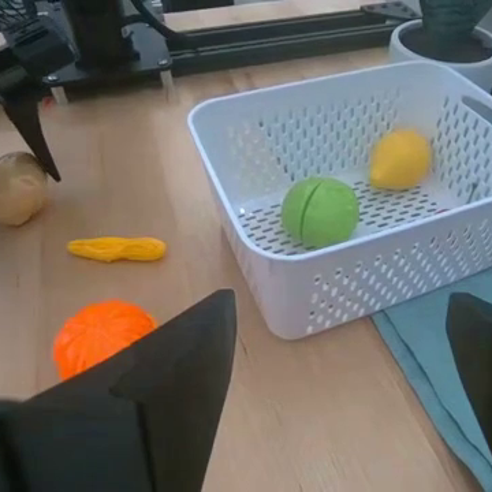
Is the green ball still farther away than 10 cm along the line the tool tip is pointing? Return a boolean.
True
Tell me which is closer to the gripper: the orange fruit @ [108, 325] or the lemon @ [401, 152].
orange fruit
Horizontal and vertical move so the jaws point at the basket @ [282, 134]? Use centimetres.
left 2.7 and up 1.4
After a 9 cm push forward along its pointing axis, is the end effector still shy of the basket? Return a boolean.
True
